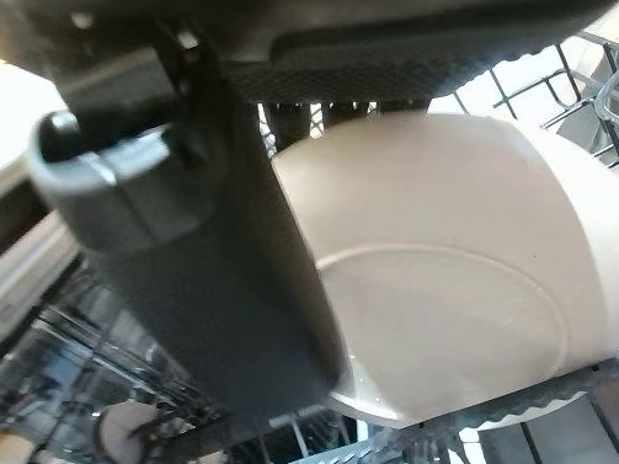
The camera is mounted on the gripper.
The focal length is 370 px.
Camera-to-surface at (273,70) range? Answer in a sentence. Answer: Looking through the camera, the surface at (273,70) is about 70 millimeters away.
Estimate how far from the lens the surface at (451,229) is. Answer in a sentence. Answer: In this image, the depth of the surface at (451,229) is roughly 104 millimeters.
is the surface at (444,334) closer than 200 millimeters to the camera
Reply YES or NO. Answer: YES
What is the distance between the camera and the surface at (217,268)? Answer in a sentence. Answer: Seen from the camera, the surface at (217,268) lies at a depth of 65 millimeters.
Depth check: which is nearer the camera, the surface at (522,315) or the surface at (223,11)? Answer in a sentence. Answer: The surface at (522,315) and the surface at (223,11) differ in depth, and the closer of them is the surface at (223,11).
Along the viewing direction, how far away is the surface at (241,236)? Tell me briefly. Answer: The depth of the surface at (241,236) is 65 millimeters.
